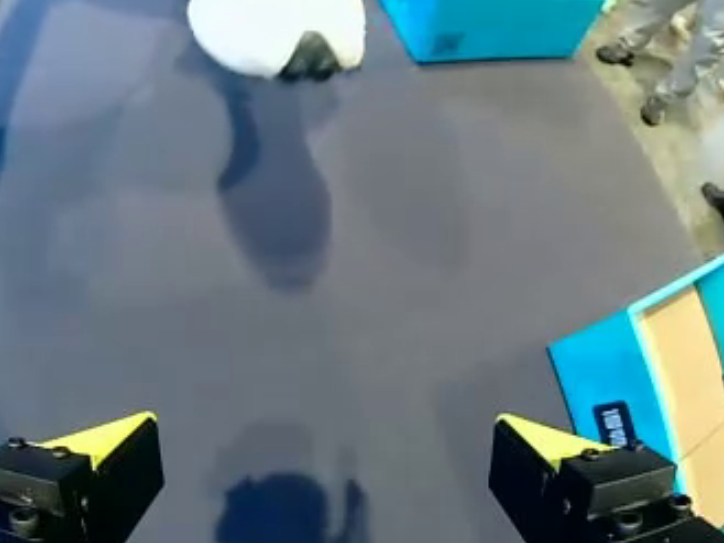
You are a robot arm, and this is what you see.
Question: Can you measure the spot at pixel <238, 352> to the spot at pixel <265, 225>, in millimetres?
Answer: ~137 mm

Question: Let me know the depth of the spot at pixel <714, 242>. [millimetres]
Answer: ~1659 mm

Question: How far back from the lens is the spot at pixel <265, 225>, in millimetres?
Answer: ~475 mm

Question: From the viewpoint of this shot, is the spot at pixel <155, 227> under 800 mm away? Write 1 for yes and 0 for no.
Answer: 1

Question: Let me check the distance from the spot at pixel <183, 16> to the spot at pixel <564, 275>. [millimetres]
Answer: ~630 mm

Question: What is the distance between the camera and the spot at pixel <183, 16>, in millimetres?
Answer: ~569 mm

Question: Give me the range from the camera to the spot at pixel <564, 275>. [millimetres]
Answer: ~515 mm

